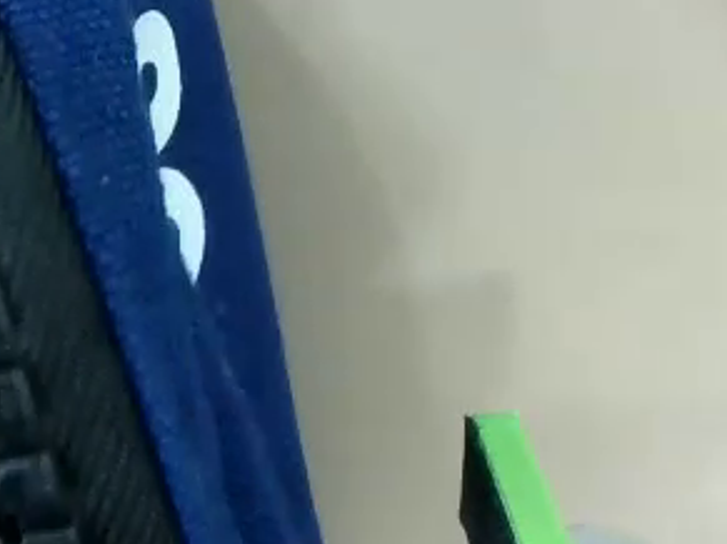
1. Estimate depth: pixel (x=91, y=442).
7.1 cm.
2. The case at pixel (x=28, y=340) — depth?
6.8 cm.
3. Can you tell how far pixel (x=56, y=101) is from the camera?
6.8 cm.
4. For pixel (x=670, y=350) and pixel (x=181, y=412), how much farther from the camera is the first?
13.1 cm.
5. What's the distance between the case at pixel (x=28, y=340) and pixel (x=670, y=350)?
17.2 cm.
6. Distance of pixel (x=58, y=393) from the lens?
6.9 cm.
